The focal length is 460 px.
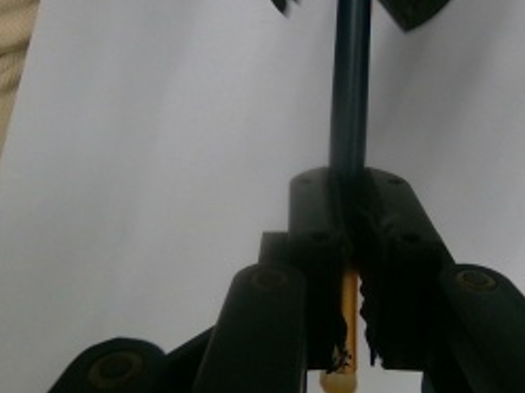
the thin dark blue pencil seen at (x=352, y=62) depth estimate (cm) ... 9
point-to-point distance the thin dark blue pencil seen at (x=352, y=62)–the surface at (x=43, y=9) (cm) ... 18
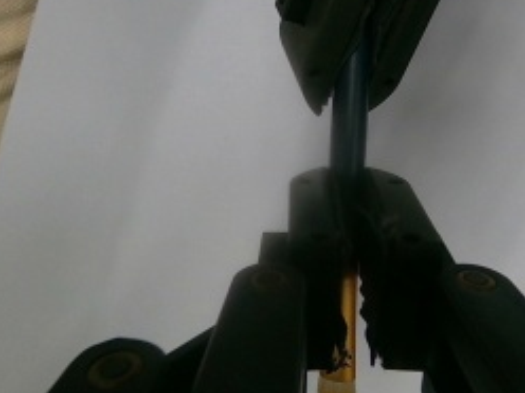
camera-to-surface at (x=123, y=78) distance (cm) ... 22
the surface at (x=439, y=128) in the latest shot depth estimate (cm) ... 24
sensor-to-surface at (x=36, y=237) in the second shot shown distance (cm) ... 25
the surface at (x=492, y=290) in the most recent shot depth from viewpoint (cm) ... 7
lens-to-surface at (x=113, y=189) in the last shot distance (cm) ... 24
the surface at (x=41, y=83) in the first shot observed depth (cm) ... 23
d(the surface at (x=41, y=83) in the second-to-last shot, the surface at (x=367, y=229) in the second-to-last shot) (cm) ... 20
